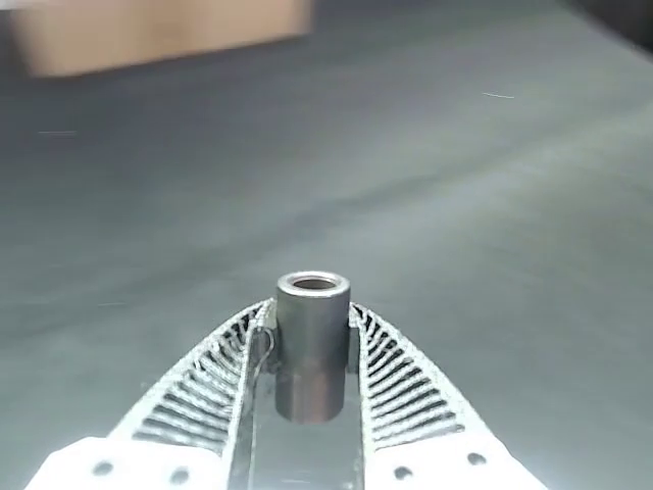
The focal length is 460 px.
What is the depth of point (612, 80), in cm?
37.6
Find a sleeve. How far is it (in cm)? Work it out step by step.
Pixel: (311, 352)
Endpoints: (313, 272), (313, 422)
Span in the image = 422 - 272 = 150 px
True span ≈ 3.9 cm
Depth = focal length · true span / span in the image = 460 · 3.9 / 150 = 12.0 cm
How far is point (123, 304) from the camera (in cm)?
22.1
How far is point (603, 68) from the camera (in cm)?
38.6
